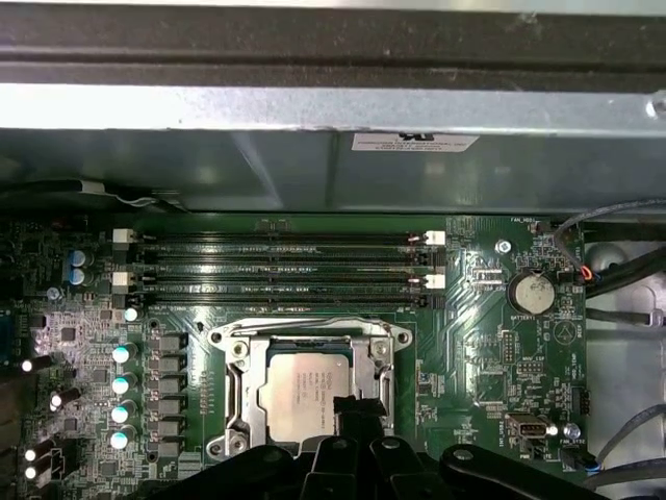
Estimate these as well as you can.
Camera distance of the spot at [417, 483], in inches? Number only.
3.6
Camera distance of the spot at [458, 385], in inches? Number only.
8.2
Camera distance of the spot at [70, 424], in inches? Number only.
8.0
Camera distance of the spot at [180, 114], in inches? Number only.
2.4
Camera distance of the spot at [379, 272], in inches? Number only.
8.2
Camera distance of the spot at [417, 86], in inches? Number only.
2.5
